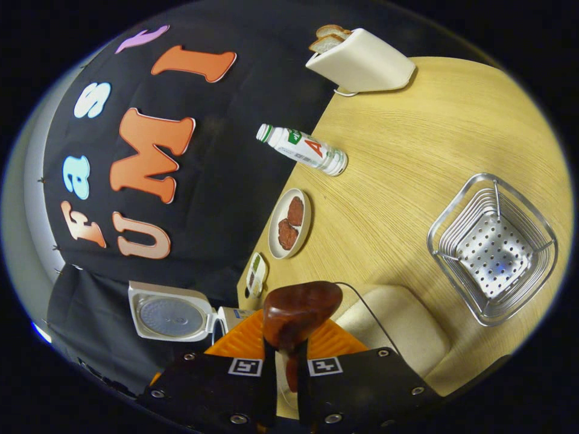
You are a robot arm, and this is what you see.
ok so the wooden table at <409, 163> and the point at <169, 238>, which one is further away from the camera in this shot Answer: The point at <169, 238>
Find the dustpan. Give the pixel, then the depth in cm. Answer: Can't see any dustpan
